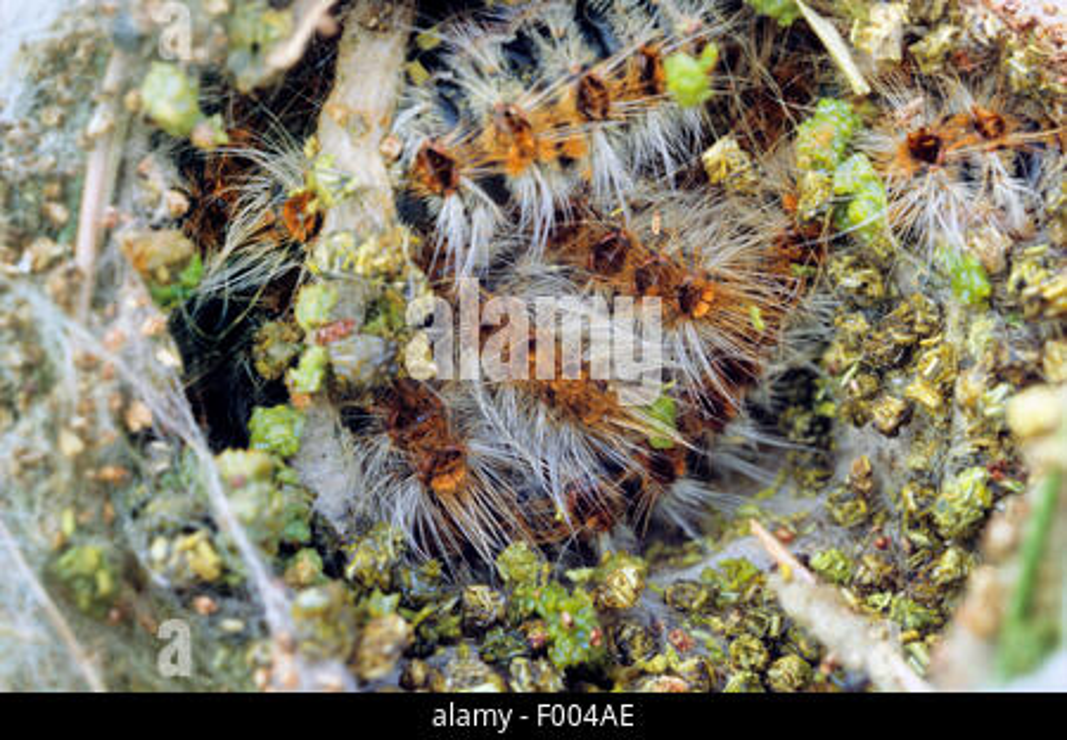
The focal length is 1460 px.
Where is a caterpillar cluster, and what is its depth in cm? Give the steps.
Location: (586, 416)
Endpoints: (401, 530), (790, 221)
Size in the image = √((790 − 401)² + (530 − 221)²) = 497 px
Physical size ≈ 2.0 cm
Depth = focal length × physical size / size in the image = 1460 × 2.0 / 497 = 5.9 cm
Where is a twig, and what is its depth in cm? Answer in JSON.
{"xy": [100, 174], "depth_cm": 5.2}
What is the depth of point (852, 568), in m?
0.056
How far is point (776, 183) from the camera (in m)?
0.059
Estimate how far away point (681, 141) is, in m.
0.058
